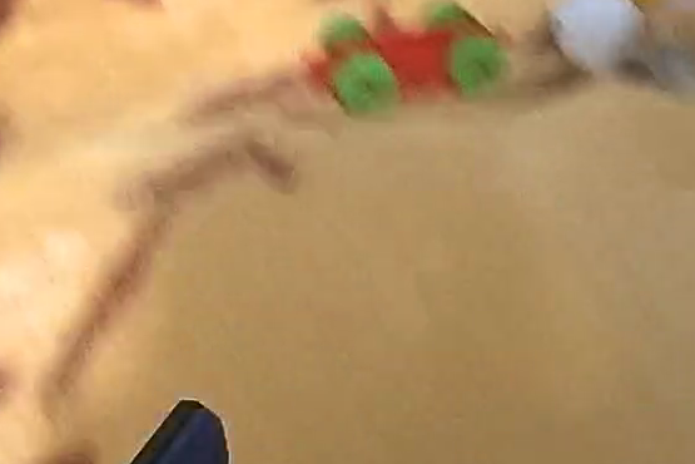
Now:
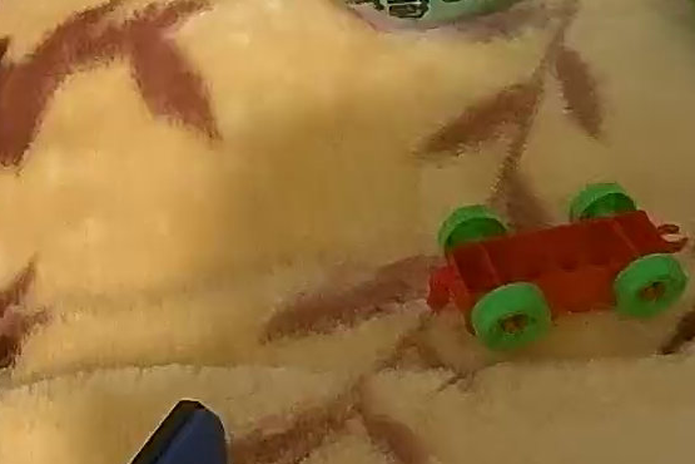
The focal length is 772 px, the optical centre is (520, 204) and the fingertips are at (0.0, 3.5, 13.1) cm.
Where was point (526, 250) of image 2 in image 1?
[383, 45]
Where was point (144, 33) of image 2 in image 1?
out of view
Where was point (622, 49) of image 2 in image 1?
out of view
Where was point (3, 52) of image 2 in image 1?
out of view
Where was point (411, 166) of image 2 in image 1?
[302, 9]
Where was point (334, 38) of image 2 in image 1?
out of view
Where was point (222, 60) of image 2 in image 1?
out of view
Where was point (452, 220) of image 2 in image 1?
[325, 23]
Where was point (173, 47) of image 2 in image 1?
out of view
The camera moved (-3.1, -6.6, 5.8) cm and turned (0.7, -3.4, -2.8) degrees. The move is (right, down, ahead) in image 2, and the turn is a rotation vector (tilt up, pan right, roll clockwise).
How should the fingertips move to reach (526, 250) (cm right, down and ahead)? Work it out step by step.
In image 1: (383, 45)
Lens distortion: small
Corrected for the turn = (383, 45) rotated by (-0.7, 3.4, 2.8) degrees = (438, 51)
Parallax in y = 51 - 250 = -199 px
Pixels from centre = 51 - 204 = -153 px
Depth = (focal length * move down - pixels from centre * move ahead) / parallax = (772 * (-6.6) - (-153) * 5.8) / (-199) = (-5095.2 - (-887.4)) / (-199) = -4207.8 / (-199) = 21.1 cm
Right of the camera = (x - centre x) * depth / focal length = (526 - 520) * 21.1 / 772 = 0.2 cm
Down from the camera = (y - centre y) * depth / focal length = (250 - 204) * 21.1 / 772 = 1.3 cm
Offset = (right, down, depth) - fingertips = (0.2, 1.3, 21.1) - (0.0, 3.5, 13.1) = (0.2, -2.2, 8.0) cm
Is that point where the fingertips would close? no
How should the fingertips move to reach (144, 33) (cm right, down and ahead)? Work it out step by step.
In image 1: out of view, so can't triangulate
Depth by eye ≈ 26.2 cm
Right of the camera ≈ -14.2 cm
Down from the camera ≈ -6.5 cm
Offset = (right, down, depth) - fingertips = (-14.2, -6.5, 26.2) - (0.0, 3.5, 13.1) = (-14.2, -10.0, 13.1) cm
Is that point where the fingertips would close? no
